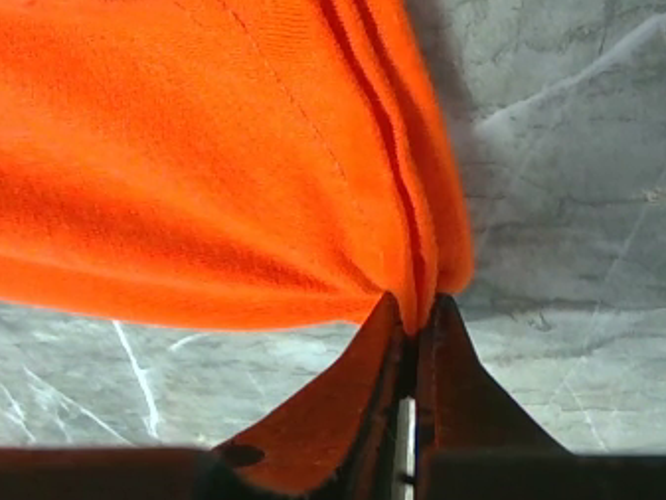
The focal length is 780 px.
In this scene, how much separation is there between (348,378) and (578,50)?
50mm

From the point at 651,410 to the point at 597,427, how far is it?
17 millimetres

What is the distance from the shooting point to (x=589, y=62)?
0.300 feet

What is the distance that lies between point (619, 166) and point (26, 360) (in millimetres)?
189

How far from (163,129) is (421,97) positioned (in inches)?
1.69

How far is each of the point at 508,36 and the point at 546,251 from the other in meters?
0.04

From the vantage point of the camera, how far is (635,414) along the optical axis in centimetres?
16.4

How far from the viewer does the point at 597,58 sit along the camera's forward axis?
0.09 meters

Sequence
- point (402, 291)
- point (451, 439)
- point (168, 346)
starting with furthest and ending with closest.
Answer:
point (168, 346) → point (402, 291) → point (451, 439)

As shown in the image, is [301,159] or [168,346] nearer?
[301,159]

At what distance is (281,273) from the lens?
14.4cm

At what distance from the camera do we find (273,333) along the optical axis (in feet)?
0.59

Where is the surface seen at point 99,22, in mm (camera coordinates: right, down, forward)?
(-31, -31, 108)

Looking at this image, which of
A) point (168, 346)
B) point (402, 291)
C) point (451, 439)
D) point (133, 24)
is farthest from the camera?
point (168, 346)

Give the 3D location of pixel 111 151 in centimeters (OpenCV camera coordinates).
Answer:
(-3.5, -1.6, 13.0)

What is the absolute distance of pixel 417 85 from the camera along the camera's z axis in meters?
0.10

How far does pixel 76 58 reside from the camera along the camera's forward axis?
0.379ft

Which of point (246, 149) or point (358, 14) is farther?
point (246, 149)

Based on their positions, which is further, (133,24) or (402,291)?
(402,291)

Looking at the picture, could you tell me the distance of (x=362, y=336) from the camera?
0.393 feet

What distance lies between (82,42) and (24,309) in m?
0.11

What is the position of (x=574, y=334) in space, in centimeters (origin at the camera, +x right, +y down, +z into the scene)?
(4.6, 1.6, 14.4)

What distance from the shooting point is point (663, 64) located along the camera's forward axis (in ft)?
0.29
